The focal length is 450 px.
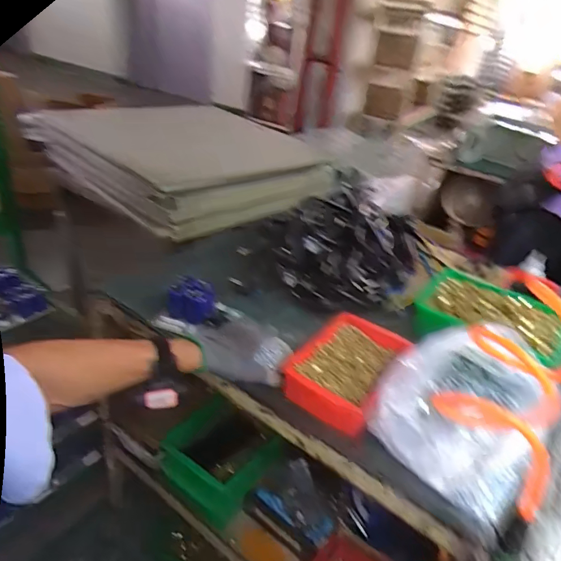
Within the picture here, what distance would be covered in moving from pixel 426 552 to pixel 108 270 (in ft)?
5.52

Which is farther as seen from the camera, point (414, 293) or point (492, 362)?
point (414, 293)

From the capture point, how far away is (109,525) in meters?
1.21

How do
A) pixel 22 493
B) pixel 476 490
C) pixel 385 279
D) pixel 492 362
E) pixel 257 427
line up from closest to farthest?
pixel 22 493 < pixel 476 490 < pixel 492 362 < pixel 385 279 < pixel 257 427

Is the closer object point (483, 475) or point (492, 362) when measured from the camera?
point (483, 475)

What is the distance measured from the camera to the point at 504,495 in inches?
20.87

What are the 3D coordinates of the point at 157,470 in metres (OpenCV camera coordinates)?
(-0.265, 0.409, 0.968)

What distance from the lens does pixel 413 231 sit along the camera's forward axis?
1.13 m

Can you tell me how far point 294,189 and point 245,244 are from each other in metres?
0.33

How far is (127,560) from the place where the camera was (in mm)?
1169

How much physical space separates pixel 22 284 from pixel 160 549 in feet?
2.56

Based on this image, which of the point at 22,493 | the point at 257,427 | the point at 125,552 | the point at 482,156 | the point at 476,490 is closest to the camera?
the point at 22,493

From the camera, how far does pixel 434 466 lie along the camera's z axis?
0.56m

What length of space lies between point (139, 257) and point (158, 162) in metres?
0.52

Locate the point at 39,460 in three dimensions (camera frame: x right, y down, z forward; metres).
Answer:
(-0.220, 0.164, 0.410)

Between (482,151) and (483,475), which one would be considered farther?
(482,151)

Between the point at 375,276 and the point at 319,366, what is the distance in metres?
0.28

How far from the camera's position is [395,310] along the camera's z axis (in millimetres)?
894

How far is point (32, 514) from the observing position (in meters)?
1.19

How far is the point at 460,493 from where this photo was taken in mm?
541

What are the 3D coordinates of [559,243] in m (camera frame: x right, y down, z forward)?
(0.689, -0.092, 1.111)

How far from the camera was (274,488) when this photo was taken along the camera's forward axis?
988 millimetres

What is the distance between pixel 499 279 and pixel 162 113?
113.5 cm
